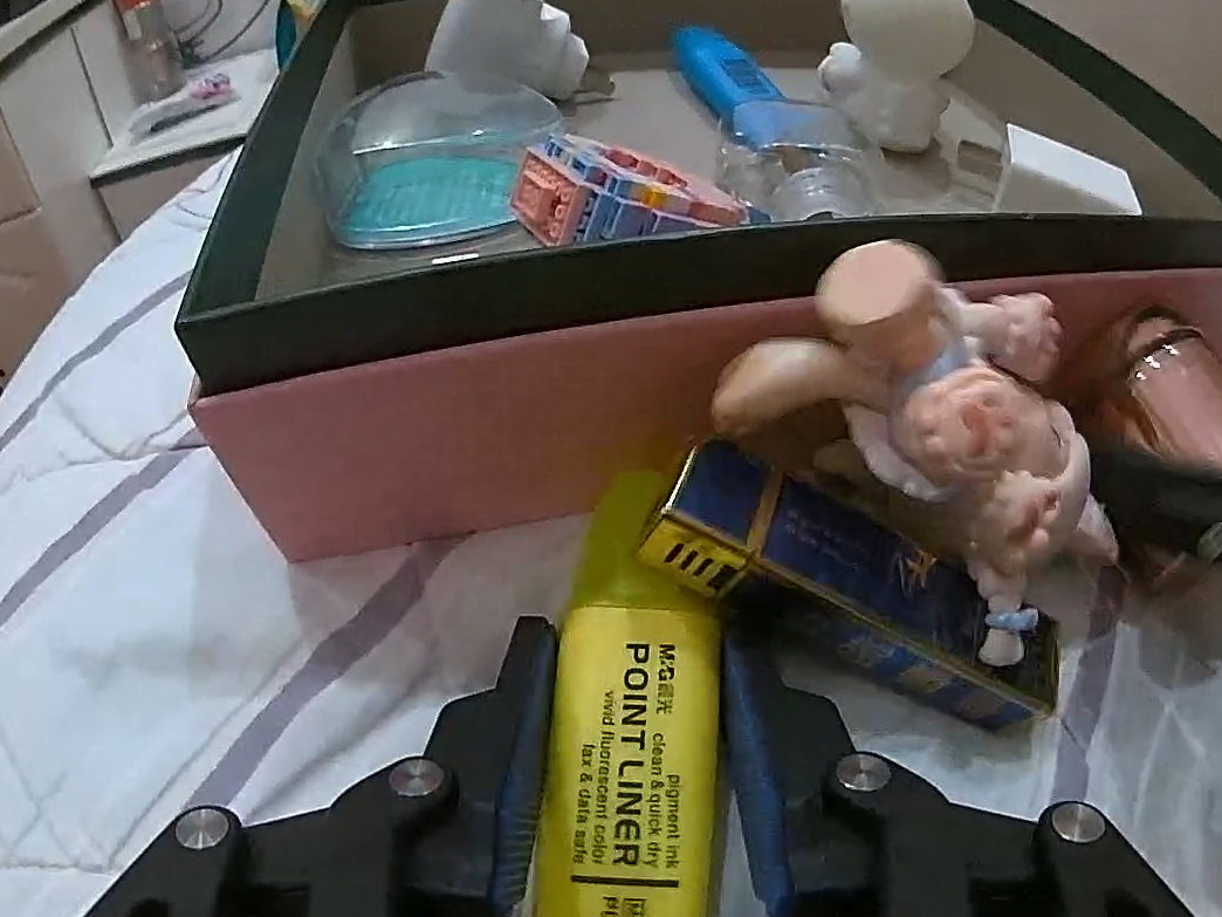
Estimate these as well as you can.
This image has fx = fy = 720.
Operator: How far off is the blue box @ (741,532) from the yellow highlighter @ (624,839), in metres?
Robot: 0.047 metres
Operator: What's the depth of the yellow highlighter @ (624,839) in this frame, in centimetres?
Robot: 9.1 centimetres
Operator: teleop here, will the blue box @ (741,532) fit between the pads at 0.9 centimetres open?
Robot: Nope
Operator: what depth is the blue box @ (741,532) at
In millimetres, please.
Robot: 102 millimetres
